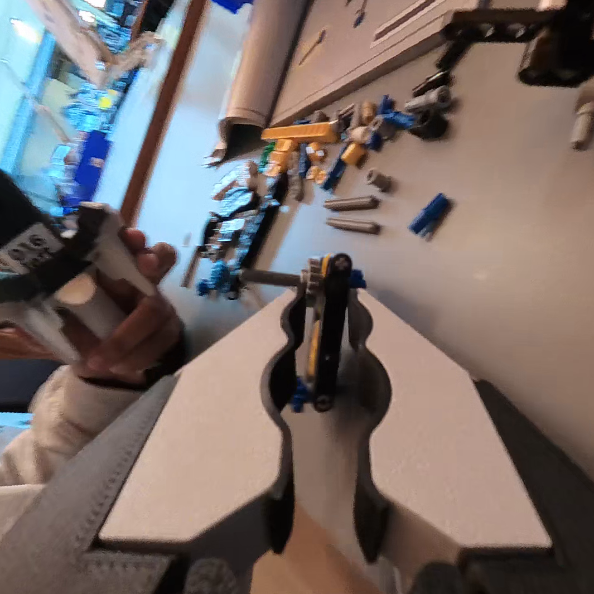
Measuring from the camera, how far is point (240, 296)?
0.292m

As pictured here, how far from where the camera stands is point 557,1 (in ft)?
0.377

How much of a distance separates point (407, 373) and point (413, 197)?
96mm

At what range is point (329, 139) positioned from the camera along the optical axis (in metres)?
0.243

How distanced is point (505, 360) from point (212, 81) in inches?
23.19

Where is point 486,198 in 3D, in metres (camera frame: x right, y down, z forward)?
(0.060, -0.030, 0.138)

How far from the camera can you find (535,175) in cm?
12.5

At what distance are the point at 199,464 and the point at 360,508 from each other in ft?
0.099

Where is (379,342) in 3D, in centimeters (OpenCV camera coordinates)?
(2.0, 1.1, 10.4)

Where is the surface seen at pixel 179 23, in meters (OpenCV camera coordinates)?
(-0.228, -0.542, 0.969)

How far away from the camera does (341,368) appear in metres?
0.173

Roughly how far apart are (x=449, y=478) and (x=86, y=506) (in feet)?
0.186

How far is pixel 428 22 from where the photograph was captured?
0.193 meters

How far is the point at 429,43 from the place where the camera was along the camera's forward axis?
192 mm

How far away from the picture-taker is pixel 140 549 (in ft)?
0.205

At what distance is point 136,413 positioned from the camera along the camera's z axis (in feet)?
0.284
